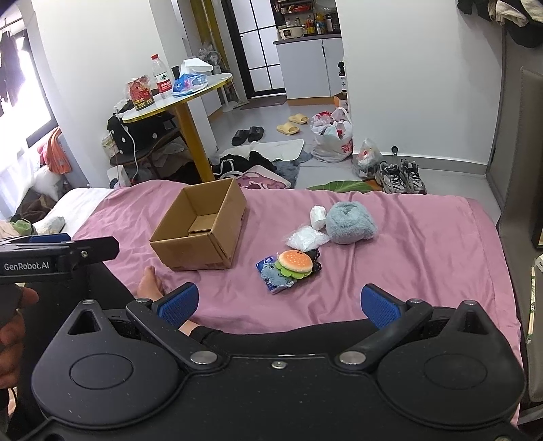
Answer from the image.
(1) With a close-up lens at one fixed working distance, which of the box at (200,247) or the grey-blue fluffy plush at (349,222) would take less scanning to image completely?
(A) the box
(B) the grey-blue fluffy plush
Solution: B
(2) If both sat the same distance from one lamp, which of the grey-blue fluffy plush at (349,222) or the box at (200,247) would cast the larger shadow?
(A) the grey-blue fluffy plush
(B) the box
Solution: B
